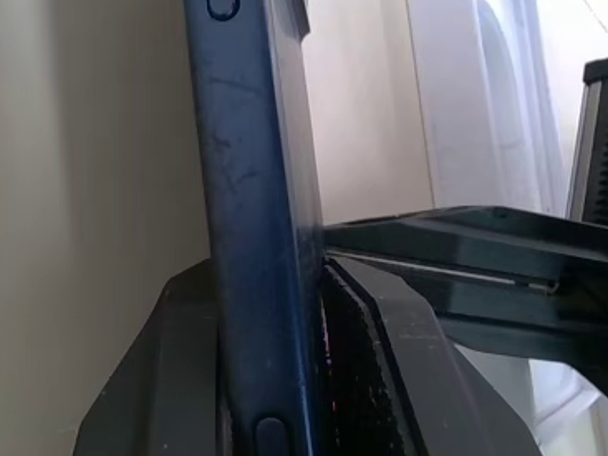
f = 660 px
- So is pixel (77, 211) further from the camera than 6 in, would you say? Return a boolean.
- False
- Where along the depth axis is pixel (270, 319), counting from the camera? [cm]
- Approximately 6.6 cm.
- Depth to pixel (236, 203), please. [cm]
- Approximately 6.8 cm.
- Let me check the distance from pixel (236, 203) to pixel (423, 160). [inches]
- Approximately 7.2 in.
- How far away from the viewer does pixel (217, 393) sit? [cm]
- Approximately 6.8 cm.
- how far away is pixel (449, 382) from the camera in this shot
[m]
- Approximately 0.069 m.
